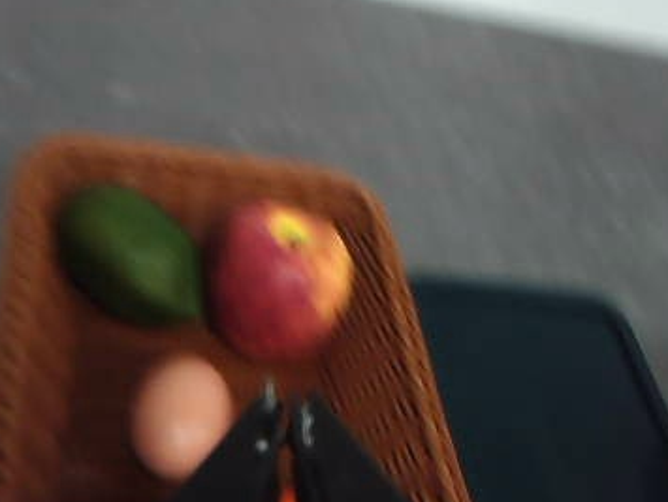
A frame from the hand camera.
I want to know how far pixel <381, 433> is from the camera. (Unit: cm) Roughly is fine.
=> About 41 cm from the camera.
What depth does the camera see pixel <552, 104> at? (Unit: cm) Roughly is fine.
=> Looks like 75 cm.
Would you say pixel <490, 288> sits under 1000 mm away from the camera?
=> yes
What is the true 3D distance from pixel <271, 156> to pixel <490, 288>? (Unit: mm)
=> It's about 168 mm.
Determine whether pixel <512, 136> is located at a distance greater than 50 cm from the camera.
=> yes
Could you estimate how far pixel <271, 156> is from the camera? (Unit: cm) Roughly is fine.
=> 57 cm.
